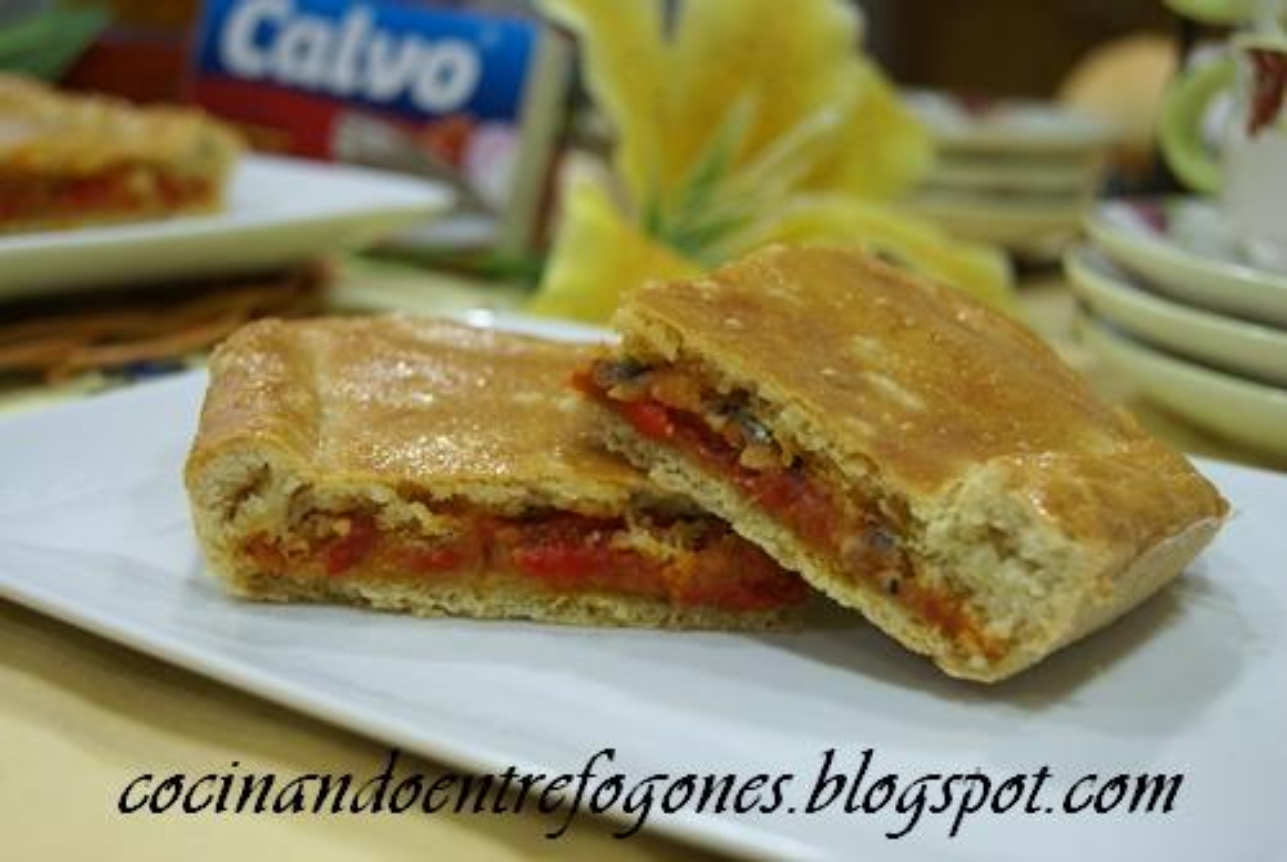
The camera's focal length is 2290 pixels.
> Depth comparison between the spot at pixel (x=127, y=322) and the spot at pixel (x=716, y=541): which is farther?
spot at pixel (x=127, y=322)
> Depth comparison between the cup handle and the spot at pixel (x=979, y=160): which is farther?
spot at pixel (x=979, y=160)
> Check whether the distance from the camera to the spot at pixel (x=925, y=513) is below 0.3m. True or false?
false
> how far is the cup handle seen at (x=1190, y=124) from the spot at pixel (x=979, y=160) in real life
I need it in meters. Number only.
0.159
> How much distance lies between the spot at pixel (x=127, y=322) and the spot at pixel (x=716, y=541), point to point (meters)? Number only.
0.253
